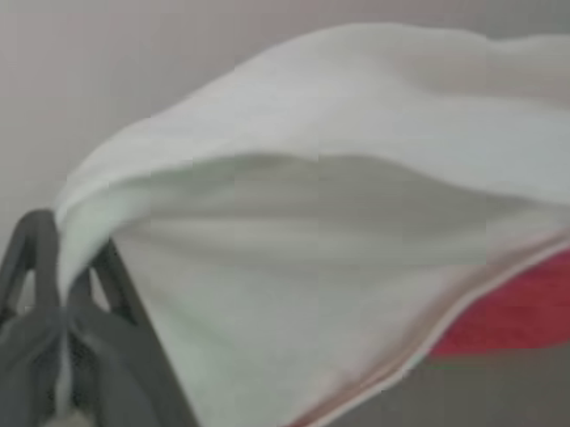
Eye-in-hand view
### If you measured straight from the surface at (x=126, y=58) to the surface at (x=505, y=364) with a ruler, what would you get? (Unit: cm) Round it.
25 cm

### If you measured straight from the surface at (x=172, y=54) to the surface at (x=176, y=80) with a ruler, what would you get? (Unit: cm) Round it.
2 cm

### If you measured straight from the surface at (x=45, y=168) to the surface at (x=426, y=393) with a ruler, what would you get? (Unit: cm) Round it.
24 cm

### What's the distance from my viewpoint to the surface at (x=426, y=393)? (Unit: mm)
375 mm

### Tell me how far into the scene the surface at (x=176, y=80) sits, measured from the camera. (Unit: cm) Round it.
38 cm

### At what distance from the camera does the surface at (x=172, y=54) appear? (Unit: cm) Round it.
36 cm

